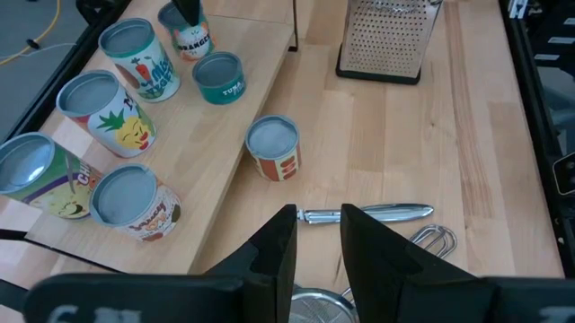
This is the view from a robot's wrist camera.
Query: To help a person at the camera spot the tomato can seen at x=272, y=135, should I tell them it's right or left of the pineapple can seen at x=94, y=101?
Result: Right.
Query: Which piece, left or right, would the pineapple can seen at x=94, y=101 land in if the picture were sliced top to bottom at a point between the teal tuna can seen at x=216, y=72 and the pineapple can seen at x=94, y=101?
Result: Left.
